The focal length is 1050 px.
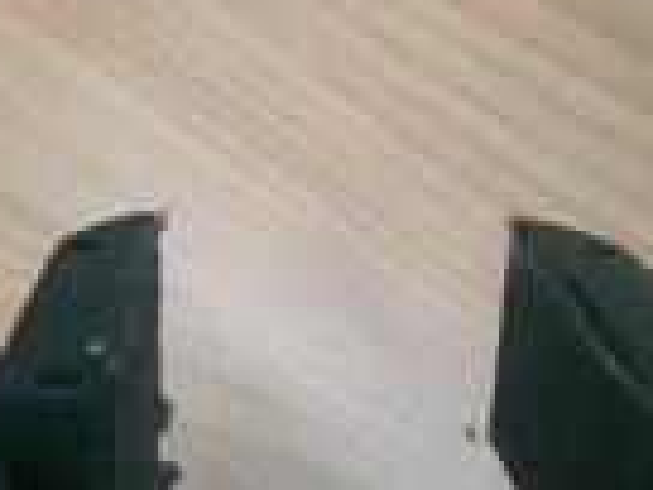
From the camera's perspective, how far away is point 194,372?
14.4cm

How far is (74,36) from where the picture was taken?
17.9cm

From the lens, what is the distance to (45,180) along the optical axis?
161mm

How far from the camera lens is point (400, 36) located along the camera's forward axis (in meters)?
0.19

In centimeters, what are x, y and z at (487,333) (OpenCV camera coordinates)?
(2.3, 1.3, 15.3)

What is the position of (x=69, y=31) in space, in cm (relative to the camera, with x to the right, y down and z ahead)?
(-4.5, -3.7, 17.9)

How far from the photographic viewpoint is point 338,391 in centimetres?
14.5

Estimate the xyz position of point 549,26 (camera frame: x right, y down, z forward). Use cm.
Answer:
(4.0, -3.9, 19.2)

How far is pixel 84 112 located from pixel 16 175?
1.6cm

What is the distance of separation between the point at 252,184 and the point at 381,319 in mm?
30

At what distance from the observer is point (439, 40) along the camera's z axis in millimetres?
187

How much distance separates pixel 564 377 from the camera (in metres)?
0.08

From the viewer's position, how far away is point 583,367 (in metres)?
0.08

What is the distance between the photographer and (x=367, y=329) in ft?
0.50

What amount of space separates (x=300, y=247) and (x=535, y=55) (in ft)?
0.20
